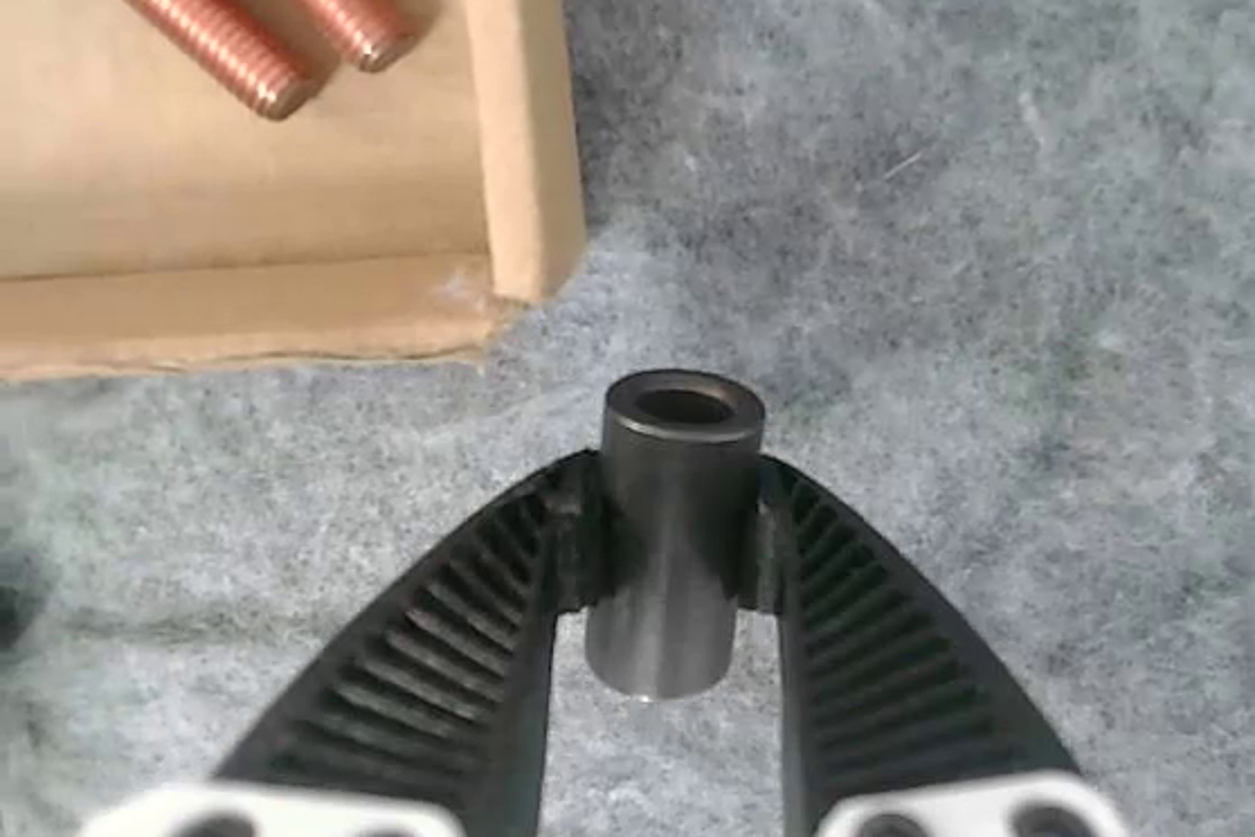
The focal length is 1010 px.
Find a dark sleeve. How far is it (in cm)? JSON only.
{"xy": [675, 527], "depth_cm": 11.6}
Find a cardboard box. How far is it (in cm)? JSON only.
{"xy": [511, 55], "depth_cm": 10.8}
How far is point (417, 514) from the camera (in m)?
0.156
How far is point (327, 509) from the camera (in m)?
0.156
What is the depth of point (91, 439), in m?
0.156
